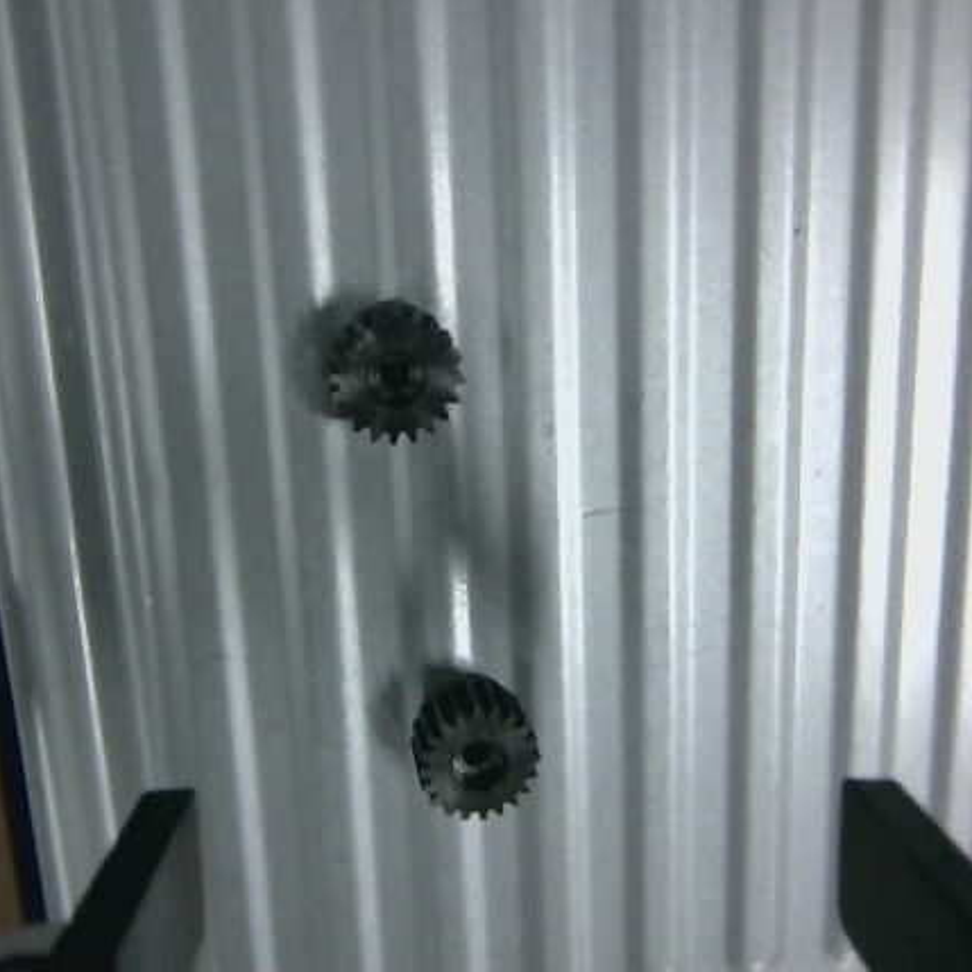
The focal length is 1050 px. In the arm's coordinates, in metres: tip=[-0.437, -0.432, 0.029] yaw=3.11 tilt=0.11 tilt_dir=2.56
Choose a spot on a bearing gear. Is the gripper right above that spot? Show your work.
Bearing gear: at (472, 739)
Spot straight below the gripper: (490, 735)
Error right in the picture: about -0.003 m
Error up in the picture: about -0.001 m
Picture right, in the arm's axes = (cos(yaw), sin(yaw)) = (cos(3.11), sin(3.11)) = (-1.000, 0.032)
Picture up, in the arm's axes = (-sin(yaw), cos(yaw)) = (-0.032, -1.000)
Move = error right * picture right + error up * picture up = -0.003 * (-1.000, 0.032) + (-0.001) * (-0.032, -1.000) = (0.003, 0.001) m
New position = tip + move = (-0.437, -0.432) + (0.003, 0.001) = (-0.434, -0.431) m
Distance to move = sqrt(0.003^2 + 0.001^2) = 0.003 m
Lined up (within 0.02 m)? 0.003 < 0.02, so yes
